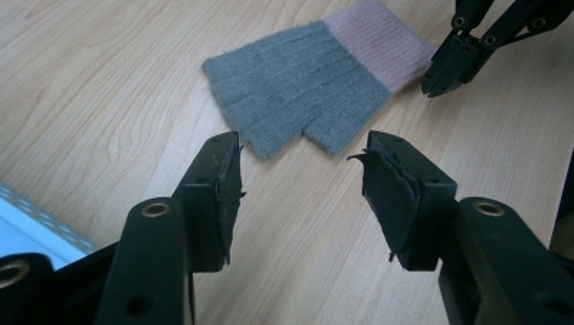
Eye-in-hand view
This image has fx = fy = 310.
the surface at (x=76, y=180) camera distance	20.1 cm
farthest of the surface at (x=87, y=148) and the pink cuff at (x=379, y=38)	the pink cuff at (x=379, y=38)
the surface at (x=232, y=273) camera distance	18.6 cm
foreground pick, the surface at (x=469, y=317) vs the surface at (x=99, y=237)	the surface at (x=469, y=317)
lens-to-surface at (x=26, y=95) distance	22.2 cm
